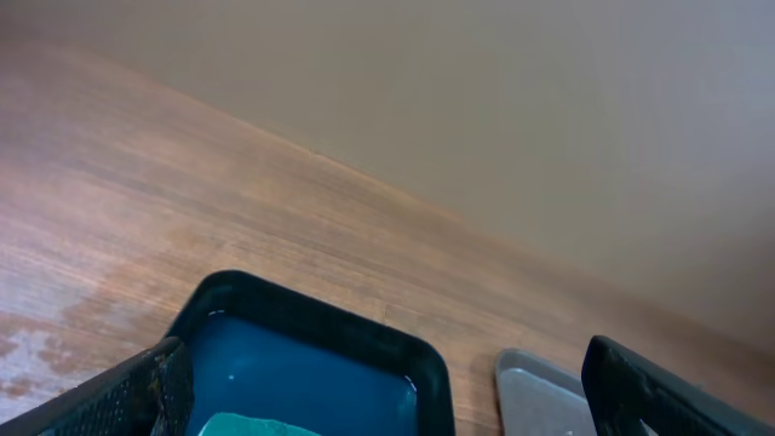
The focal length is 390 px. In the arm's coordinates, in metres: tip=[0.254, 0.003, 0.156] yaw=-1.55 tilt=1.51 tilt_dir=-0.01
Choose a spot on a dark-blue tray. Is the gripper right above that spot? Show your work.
Dark-blue tray: at (314, 327)
Where the gripper would land: below the picture
Error right in the picture ~ 0.011 m
Error up in the picture ~ 0.148 m
Picture right, in the arm's axes = (cos(yaw), sin(yaw)) = (cos(-1.55), sin(-1.55)) = (0.021, -1.000)
Picture up, in the arm's axes = (-sin(yaw), cos(yaw)) = (1.000, 0.021)
Move = error right * picture right + error up * picture up = 0.011 * (0.021, -1.000) + 0.148 * (1.000, 0.021) = (0.148, -0.008) m
Goal = tip + move = (0.254, 0.003) + (0.148, -0.008) = (0.402, -0.005) m
Distance to move = sqrt(0.148**2 + (-0.008)**2) = 0.148 m
Lined up (within 0.02 m)? 0.148 >= 0.02, so no
